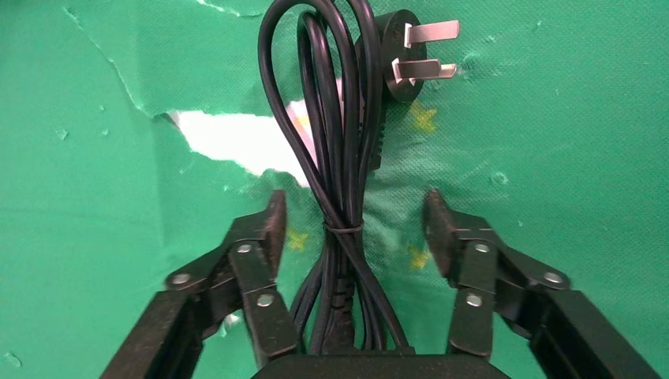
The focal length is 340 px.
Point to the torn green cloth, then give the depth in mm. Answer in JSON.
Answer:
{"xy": [119, 95], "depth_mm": 202}

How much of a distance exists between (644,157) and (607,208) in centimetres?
2.7

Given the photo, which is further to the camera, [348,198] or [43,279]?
[43,279]

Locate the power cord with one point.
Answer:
(339,158)

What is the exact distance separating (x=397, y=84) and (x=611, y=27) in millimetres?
98

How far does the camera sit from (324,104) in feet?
0.46

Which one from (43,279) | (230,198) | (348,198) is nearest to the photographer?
(348,198)

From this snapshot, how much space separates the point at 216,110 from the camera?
189 mm

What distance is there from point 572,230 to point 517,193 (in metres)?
0.03

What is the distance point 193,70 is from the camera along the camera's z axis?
18.9cm

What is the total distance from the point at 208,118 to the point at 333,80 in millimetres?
88

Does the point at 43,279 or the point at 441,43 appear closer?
the point at 441,43

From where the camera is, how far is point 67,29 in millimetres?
200

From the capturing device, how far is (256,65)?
179 mm

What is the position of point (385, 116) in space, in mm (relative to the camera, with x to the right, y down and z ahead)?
(25, -38, 170)

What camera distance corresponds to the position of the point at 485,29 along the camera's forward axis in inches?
6.13

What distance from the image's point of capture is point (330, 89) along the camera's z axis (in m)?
0.14

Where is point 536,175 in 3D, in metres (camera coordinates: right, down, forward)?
(0.097, -0.009, 0.164)

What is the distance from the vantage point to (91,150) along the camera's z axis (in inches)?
8.38
